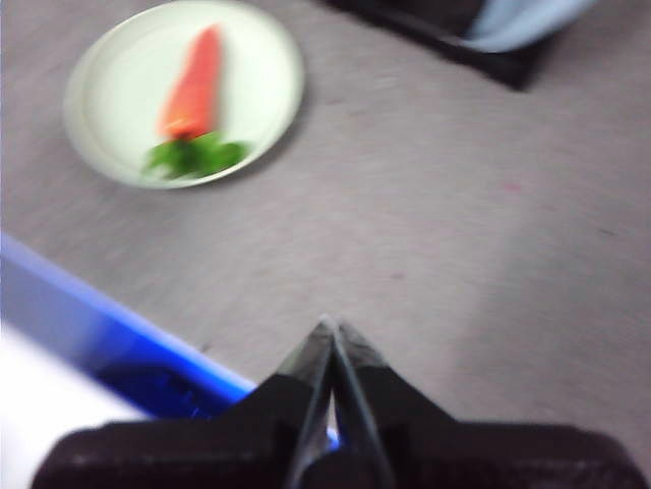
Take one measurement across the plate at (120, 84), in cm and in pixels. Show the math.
True size ≈ 23.0 cm
Edges: (67, 132), (299, 55)
Size in the image = sqrt((299 - 67)^2 + (132 - 55)^2) = 244 px
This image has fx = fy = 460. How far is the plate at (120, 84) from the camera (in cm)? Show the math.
Distance from the camera = focal length * true size / size in the image = 460 * 23.0 / 244 = 43.4 cm
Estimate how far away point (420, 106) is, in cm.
44.1
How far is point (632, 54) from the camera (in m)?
0.466
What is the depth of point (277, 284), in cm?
37.7
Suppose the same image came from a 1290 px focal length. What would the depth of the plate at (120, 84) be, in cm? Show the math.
Distance from the camera = focal length * true size / size in the image = 1290 * 23.0 / 244 = 121.6 cm
